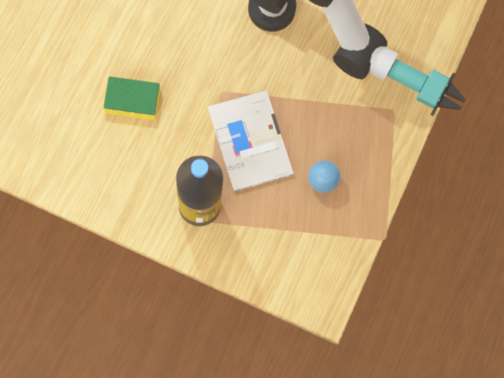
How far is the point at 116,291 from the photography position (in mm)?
2856

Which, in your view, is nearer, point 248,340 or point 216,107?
point 216,107

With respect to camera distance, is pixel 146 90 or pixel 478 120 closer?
pixel 146 90

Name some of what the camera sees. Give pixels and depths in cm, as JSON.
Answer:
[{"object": "book", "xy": [250, 141], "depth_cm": 229.0}, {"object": "sponge", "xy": [131, 98], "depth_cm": 227.3}]

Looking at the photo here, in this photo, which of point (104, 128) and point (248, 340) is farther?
point (248, 340)

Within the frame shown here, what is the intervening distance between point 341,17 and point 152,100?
0.436 metres

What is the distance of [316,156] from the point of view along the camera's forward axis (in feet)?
7.555

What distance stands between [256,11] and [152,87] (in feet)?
0.918

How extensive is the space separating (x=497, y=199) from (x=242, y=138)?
968 millimetres

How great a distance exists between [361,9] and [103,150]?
0.640m

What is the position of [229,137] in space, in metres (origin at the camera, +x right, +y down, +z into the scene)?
(-0.047, -0.108, 2.290)

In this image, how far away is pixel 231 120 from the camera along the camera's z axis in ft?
7.541

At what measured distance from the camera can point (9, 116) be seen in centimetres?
229.3

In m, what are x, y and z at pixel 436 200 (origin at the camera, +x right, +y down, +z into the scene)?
(0.498, 0.031, 2.954)

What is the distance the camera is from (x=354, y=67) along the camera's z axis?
219.7 cm

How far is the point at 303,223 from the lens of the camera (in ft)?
7.439

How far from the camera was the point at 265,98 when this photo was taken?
7.589 ft

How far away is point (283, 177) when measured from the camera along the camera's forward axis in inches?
90.08
